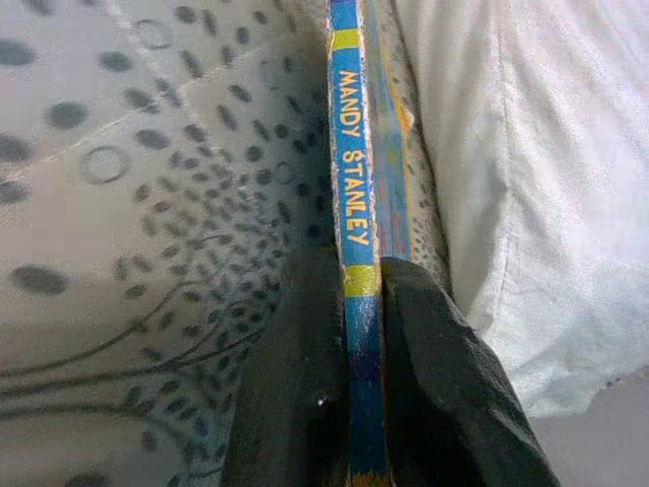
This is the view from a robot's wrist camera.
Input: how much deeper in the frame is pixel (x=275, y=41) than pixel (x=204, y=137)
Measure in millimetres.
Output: 31 mm
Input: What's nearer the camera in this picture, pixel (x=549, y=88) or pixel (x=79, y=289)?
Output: pixel (x=79, y=289)
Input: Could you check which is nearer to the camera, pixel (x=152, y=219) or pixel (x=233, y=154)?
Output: pixel (x=152, y=219)
